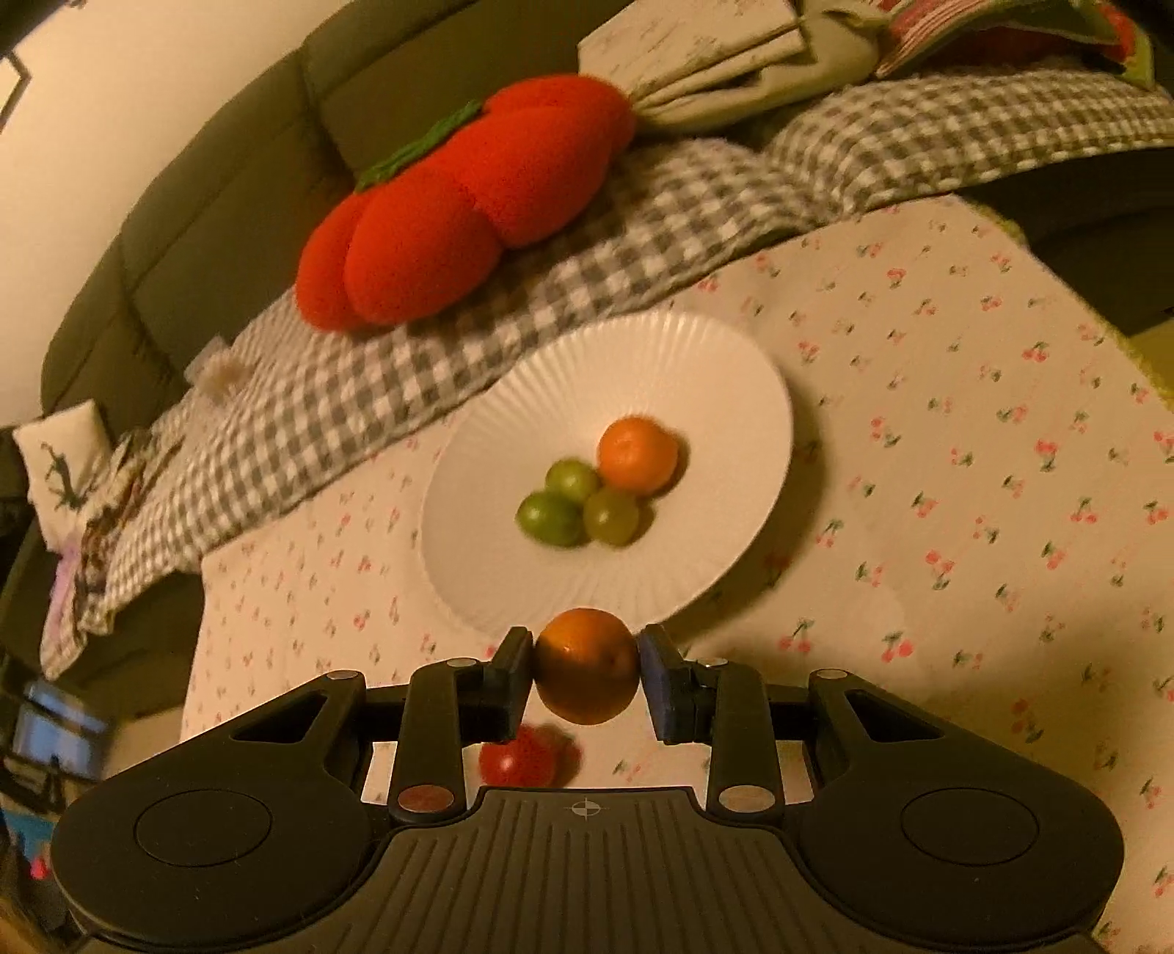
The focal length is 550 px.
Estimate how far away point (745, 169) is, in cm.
38.4
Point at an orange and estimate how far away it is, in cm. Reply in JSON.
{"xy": [585, 654], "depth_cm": 12.9}
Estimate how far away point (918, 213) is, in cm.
29.4
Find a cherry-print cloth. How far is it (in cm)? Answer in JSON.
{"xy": [968, 541], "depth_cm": 19.9}
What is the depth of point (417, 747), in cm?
6.8
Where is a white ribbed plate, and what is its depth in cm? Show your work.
Location: (690, 372)
Edges: (454, 613), (759, 349)
Span in pixels = √((759 - 454)² + (613 - 349)²) = 403 px
Actual span ≈ 20.4 cm
Depth = focal length × actual span / span in pixels = 550 × 20.4 / 403 = 27.8 cm
